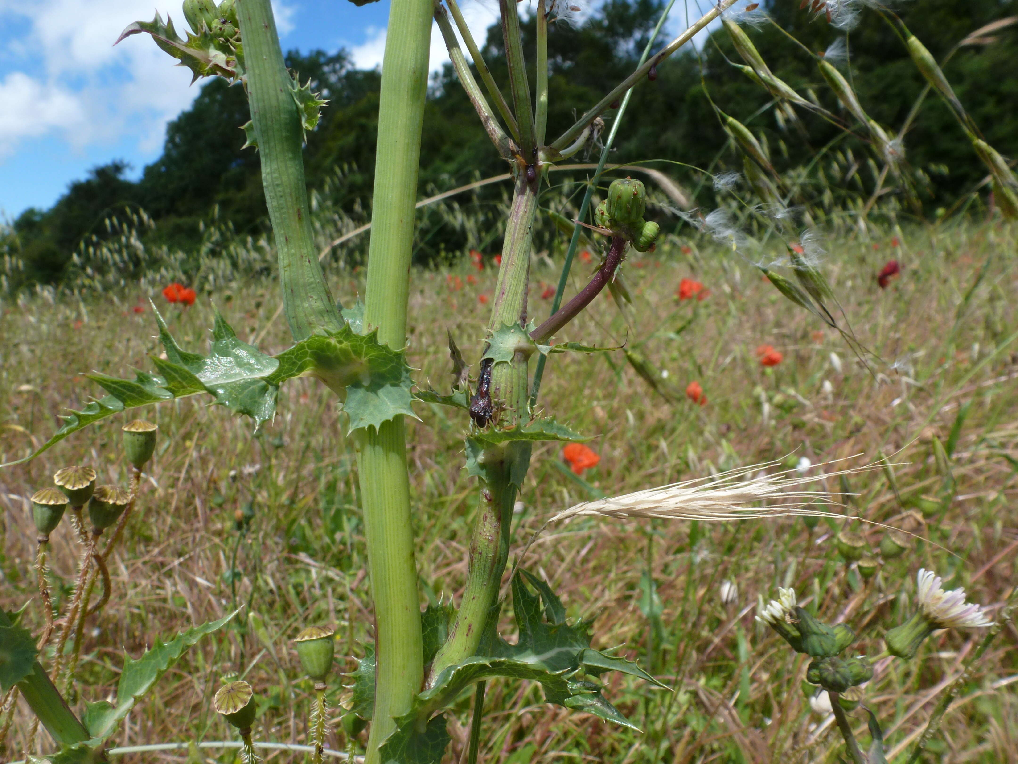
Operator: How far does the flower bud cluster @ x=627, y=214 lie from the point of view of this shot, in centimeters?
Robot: That's 18.7 cm.
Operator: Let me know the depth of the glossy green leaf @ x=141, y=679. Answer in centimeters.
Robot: Looks like 21.9 cm.
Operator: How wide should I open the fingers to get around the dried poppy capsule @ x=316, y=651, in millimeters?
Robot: Looks like 10 mm.
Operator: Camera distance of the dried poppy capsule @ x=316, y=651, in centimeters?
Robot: Looks like 21.6 cm.
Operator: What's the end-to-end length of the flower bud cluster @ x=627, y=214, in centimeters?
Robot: Around 1.8 cm, longest side.
